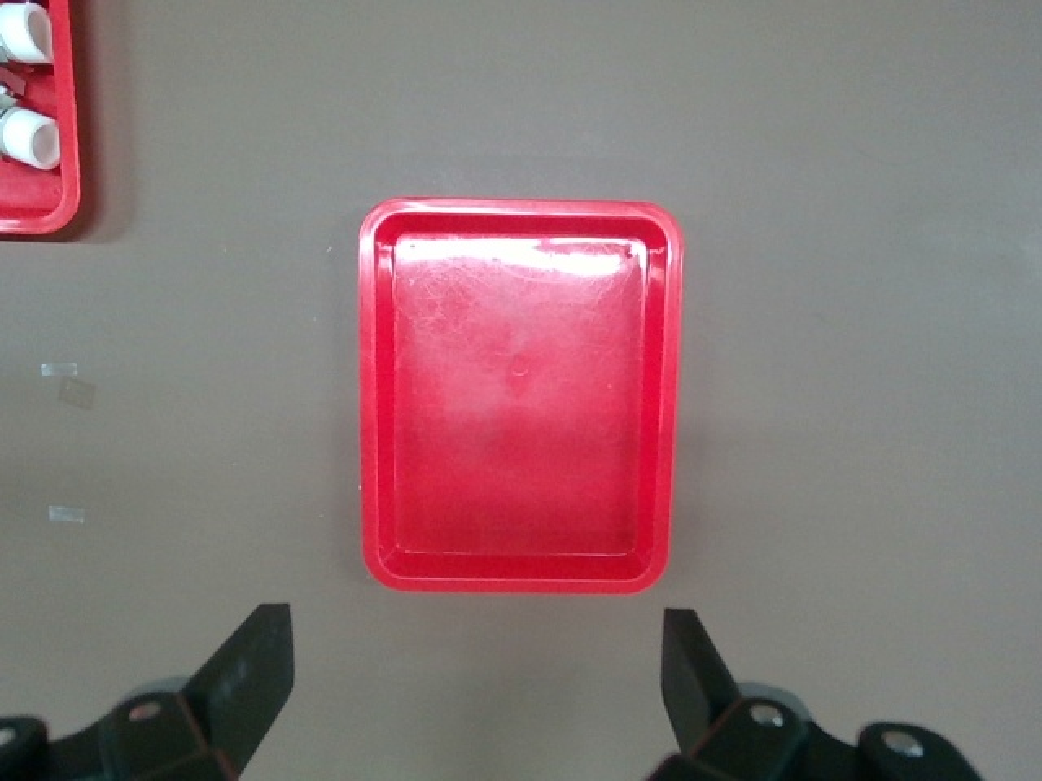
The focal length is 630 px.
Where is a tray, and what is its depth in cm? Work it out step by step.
Location: (380, 407)
Endpoints: (515, 591), (521, 200)
Size in the image = sqrt((521 - 515)^2 + (591 - 200)^2) = 391 px
Physical size: about 32.9 cm
Distance from the camera = focal length * physical size / size in the image = 630 * 32.9 / 391 = 53.0 cm
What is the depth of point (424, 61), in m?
0.522
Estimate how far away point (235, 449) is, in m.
0.559
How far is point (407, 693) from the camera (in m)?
0.589
